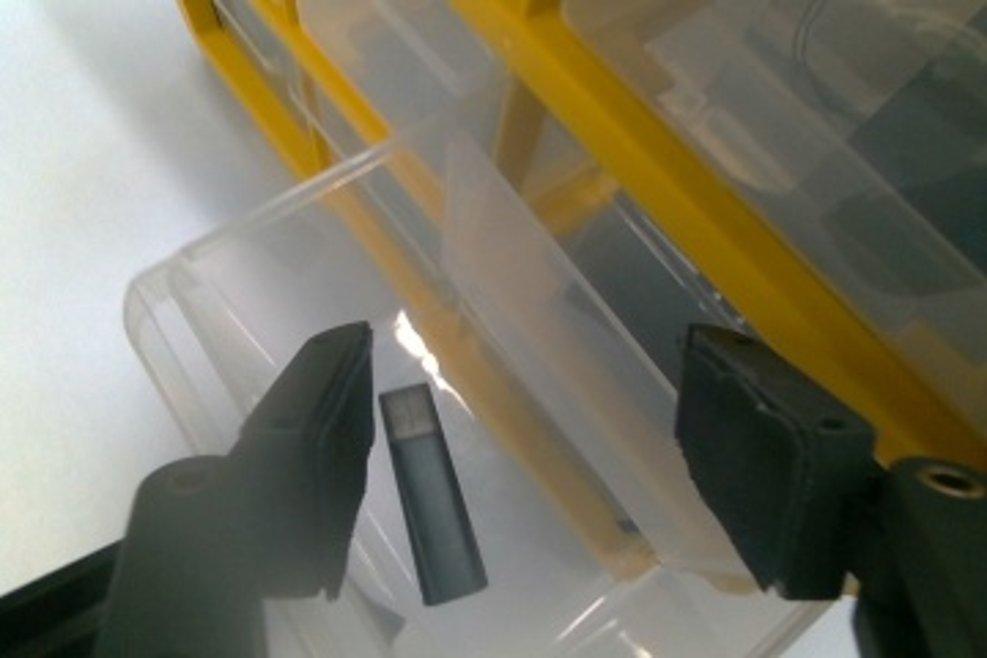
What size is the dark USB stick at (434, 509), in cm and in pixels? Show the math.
Real size ≈ 6.0 cm
Opposite edges: (404, 387), (457, 600)
Size in pixels = √((457 - 404)² + (600 - 387)²) = 219 px
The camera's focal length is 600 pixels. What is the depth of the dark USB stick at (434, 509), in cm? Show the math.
Distance from the camera = focal length × real size / size in pixels = 600 × 6.0 / 219 = 16.4 cm
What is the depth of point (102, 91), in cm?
35.8
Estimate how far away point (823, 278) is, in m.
0.10
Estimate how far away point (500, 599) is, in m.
0.28
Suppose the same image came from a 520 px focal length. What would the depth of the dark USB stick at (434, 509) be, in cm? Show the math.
Distance from the camera = focal length × real size / size in pixels = 520 × 6.0 / 219 = 14.2 cm
